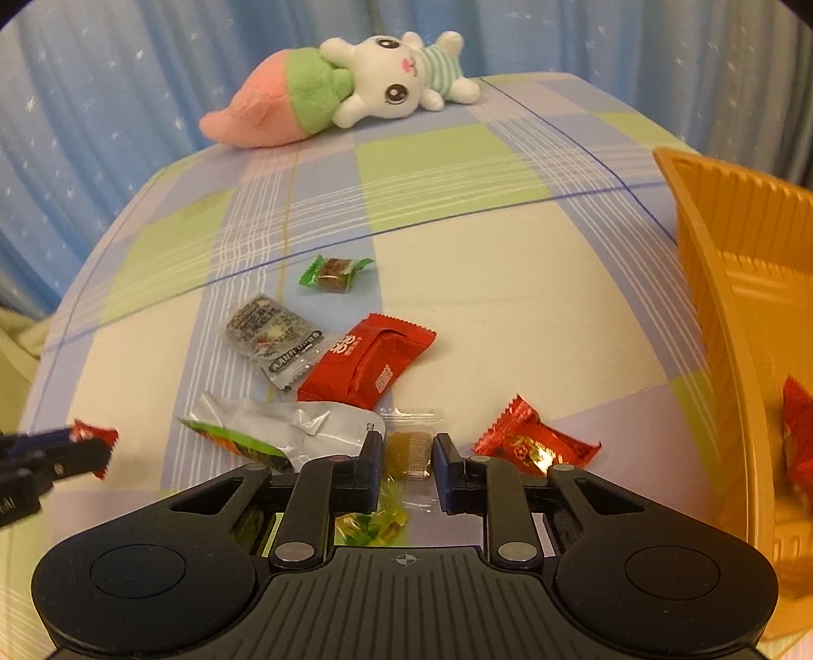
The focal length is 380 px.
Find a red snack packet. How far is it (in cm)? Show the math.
Position in the image: (374, 354)
Edges: (338, 341), (388, 386)
Size in pixels = sqrt((388 - 338)^2 + (386 - 341)^2) = 67 px
True size: about 3.4 cm
Depth = focal length * true size / size in pixels = 380 * 3.4 / 67 = 19.3 cm
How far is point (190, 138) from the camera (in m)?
0.570
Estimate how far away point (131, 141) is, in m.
0.540
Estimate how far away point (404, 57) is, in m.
0.361
